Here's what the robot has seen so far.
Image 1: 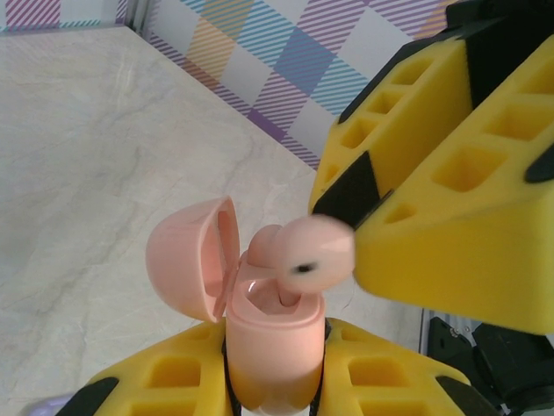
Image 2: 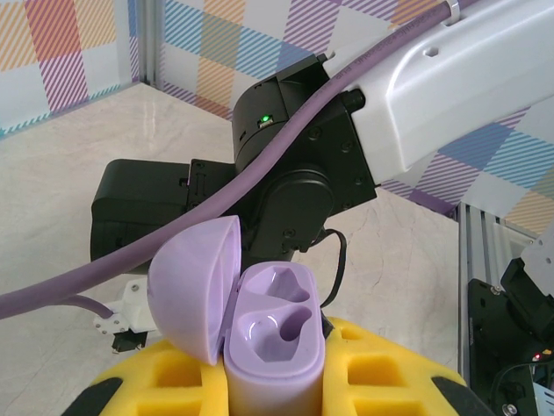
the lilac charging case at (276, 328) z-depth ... 74 mm
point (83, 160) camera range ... 521 mm
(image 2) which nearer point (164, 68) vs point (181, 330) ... point (181, 330)
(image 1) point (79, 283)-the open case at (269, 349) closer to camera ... the open case at (269, 349)
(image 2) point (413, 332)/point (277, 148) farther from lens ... point (413, 332)
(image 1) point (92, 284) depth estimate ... 307 mm
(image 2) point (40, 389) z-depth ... 294 mm
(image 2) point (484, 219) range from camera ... 659 mm
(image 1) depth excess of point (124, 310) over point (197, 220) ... 239 mm
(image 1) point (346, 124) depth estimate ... 104 mm
